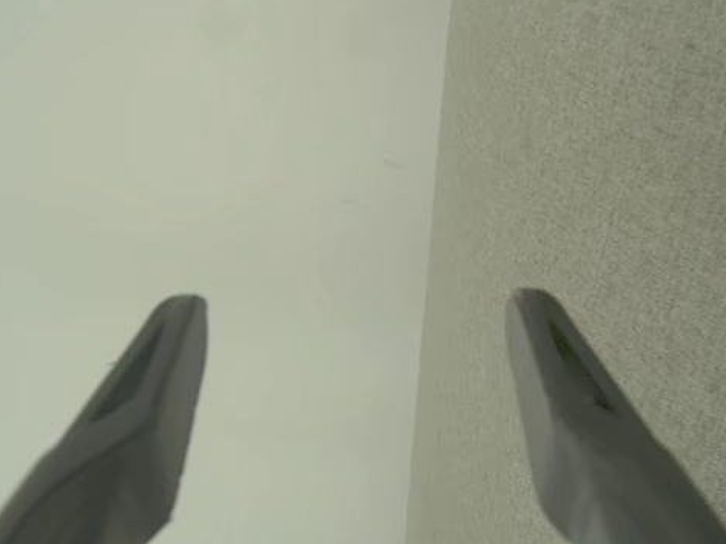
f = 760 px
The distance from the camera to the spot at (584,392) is 89 mm.
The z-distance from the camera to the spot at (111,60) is 575 mm.
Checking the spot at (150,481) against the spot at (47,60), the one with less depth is the spot at (150,481).
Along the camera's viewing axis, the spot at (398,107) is 611 mm out.
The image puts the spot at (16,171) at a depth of 597 mm.
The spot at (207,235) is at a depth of 631 mm.
